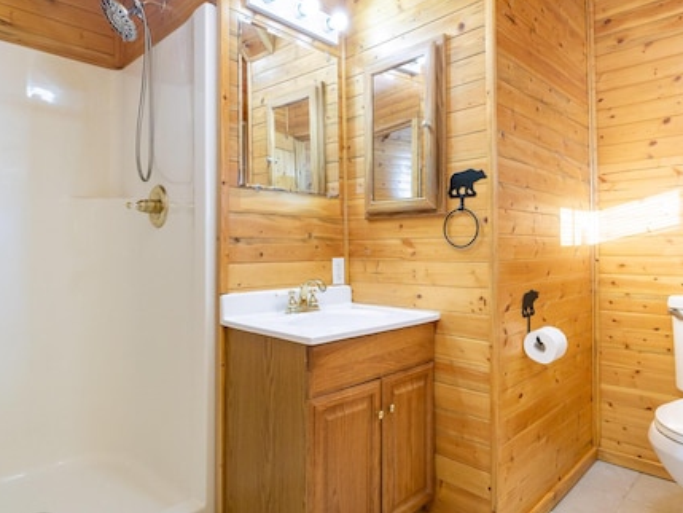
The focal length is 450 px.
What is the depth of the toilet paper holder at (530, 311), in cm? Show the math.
Opposite edges: (536, 290), (527, 332)
Actual span ≈ 16.9 cm
Span in the image = √((536 - 527)² + (332 - 290)²) = 43 px
Distance from the camera = focal length × actual span / span in the image = 450 × 16.9 / 43 = 176.9 cm
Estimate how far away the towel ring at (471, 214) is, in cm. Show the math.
Opposite edges: (475, 213), (446, 243)
Actual span ≈ 15.2 cm
Span in the image = √((475 - 446)² + (243 - 213)²) = 42 px
Distance from the camera = focal length × actual span / span in the image = 450 × 15.2 / 42 = 162.9 cm
